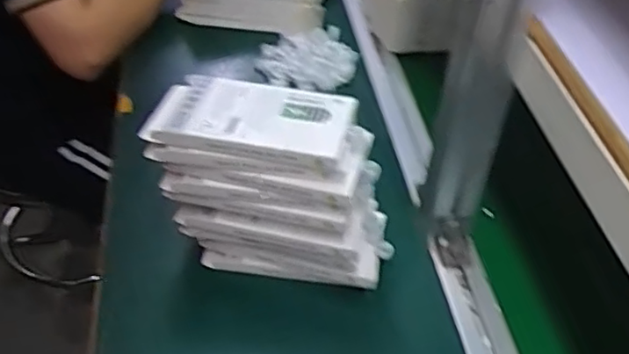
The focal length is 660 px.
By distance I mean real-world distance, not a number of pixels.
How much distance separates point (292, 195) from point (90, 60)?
371 mm

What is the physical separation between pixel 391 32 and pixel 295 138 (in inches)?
15.39

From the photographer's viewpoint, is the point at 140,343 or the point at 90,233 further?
the point at 90,233

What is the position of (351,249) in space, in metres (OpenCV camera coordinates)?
(0.029, 0.056, 0.510)

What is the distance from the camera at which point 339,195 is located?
47.8 centimetres

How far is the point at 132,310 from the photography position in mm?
564

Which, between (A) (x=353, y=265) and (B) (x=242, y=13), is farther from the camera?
(B) (x=242, y=13)

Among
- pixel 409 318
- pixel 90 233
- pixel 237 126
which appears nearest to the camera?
pixel 237 126

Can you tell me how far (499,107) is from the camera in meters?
0.515

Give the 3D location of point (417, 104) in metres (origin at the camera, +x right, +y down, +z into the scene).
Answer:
(0.128, -0.090, 0.812)

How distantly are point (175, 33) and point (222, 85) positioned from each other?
13.87 inches

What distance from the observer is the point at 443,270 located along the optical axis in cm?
58.5

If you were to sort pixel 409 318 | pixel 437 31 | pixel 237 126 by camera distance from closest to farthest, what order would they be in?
pixel 237 126, pixel 409 318, pixel 437 31

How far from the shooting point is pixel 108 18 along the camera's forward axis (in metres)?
0.758

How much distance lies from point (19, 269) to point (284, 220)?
0.926 metres

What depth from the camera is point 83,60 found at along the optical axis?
0.741 m

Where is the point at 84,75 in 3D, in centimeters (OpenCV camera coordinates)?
(-26.2, -11.5, 75.0)

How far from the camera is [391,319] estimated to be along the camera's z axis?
55.1 centimetres

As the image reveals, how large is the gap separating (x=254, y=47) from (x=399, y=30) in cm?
18.0

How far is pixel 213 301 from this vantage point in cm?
57.1

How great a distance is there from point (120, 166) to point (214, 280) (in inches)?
6.40

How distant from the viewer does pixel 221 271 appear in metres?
0.576

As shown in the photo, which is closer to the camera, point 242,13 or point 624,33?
point 624,33
